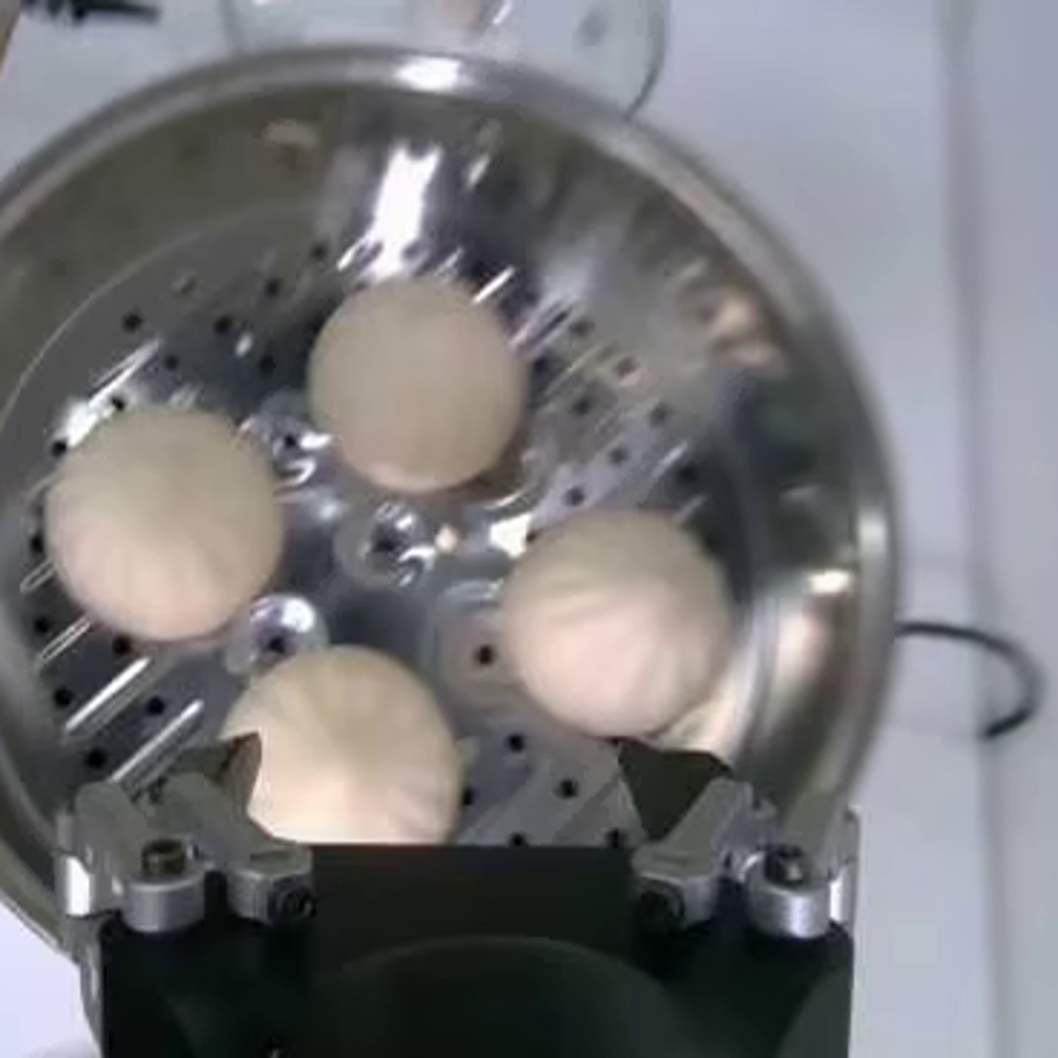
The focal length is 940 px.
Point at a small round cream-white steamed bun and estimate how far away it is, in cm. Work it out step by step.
Pixel: (162, 507)
Edges: (81, 605), (246, 440)
Span in the image = sqrt((246 - 81)^2 + (605 - 440)^2) = 233 px
Actual span ≈ 7.3 cm
Distance = focal length * actual span / span in the image = 940 * 7.3 / 233 = 29.5 cm
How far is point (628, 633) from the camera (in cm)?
29.0
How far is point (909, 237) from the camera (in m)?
0.587
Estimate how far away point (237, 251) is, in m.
0.362
